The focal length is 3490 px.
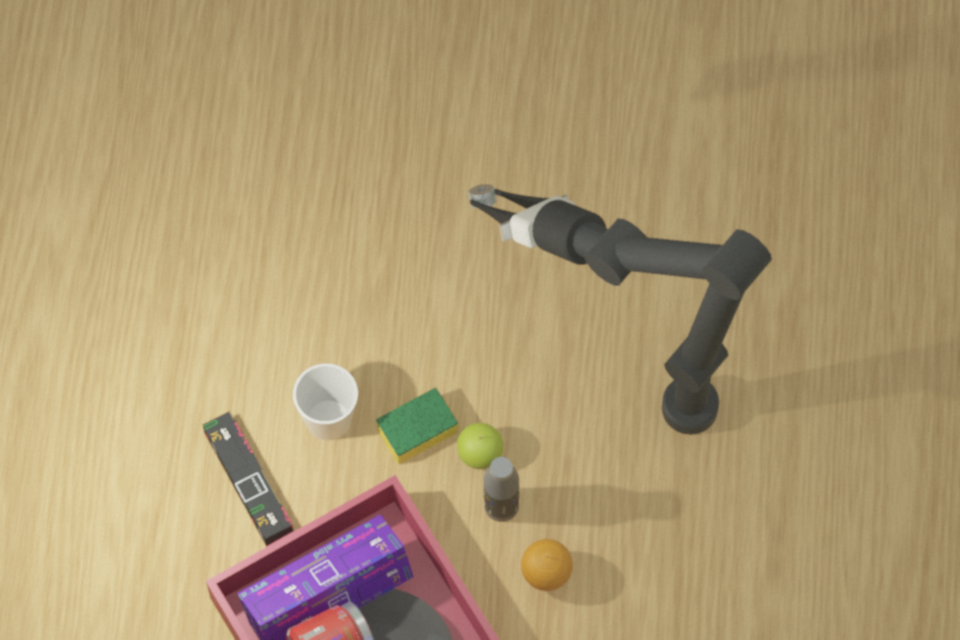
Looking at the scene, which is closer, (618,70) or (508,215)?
(508,215)

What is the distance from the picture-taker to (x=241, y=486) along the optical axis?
485.5cm

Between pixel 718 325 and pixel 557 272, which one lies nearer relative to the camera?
pixel 718 325

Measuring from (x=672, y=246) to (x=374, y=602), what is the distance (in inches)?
27.71

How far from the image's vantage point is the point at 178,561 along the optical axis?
485.2cm

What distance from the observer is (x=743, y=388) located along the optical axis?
4.95 metres

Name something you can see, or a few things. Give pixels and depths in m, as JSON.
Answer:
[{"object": "gear", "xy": [483, 194], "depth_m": 4.817}, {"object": "cup", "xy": [326, 400], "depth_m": 4.939}]

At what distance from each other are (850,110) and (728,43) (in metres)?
0.21

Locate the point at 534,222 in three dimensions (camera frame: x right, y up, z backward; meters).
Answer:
(0.073, 0.131, -4.680)

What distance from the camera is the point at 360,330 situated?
196.29 inches

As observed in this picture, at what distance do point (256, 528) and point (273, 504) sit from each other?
47 mm

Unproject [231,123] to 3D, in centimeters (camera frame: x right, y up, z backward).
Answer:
(-36.4, 28.8, -511.5)

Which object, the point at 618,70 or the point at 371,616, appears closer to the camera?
the point at 371,616

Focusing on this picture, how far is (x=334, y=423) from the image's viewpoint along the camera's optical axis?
15.848 feet

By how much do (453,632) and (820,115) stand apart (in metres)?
0.96

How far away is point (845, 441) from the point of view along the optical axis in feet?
16.12

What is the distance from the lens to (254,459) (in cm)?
487.0

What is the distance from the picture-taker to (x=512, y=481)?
476.4 cm
